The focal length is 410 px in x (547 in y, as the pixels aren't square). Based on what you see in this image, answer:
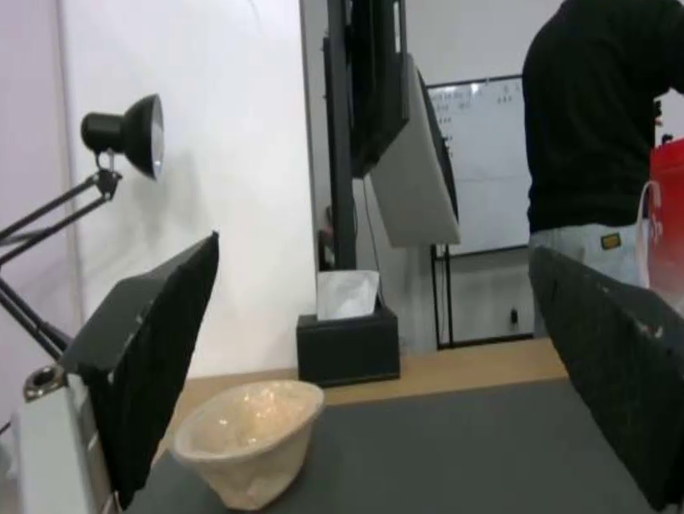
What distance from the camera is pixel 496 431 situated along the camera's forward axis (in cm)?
54.9

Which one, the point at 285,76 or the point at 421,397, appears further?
the point at 285,76

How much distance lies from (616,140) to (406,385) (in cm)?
93.3

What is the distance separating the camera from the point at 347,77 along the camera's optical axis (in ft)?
3.669

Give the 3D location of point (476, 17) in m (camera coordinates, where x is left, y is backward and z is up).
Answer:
(-1.043, -3.150, 1.386)

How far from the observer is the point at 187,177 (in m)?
0.932

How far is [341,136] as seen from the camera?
1060 millimetres

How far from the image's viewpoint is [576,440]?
50.4cm

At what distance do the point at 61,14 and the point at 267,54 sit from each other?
1.542 feet

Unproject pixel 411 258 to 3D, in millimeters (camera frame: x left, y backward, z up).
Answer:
(-547, -3243, -9)

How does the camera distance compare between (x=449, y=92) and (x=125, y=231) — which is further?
(x=449, y=92)

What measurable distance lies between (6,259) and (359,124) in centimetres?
78.4

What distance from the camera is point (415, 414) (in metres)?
0.627

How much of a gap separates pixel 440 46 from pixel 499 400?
2.927 meters

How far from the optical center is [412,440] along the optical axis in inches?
21.62

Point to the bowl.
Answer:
(247, 442)

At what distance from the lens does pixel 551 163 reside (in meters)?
1.294

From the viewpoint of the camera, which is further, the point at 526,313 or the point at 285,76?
the point at 526,313
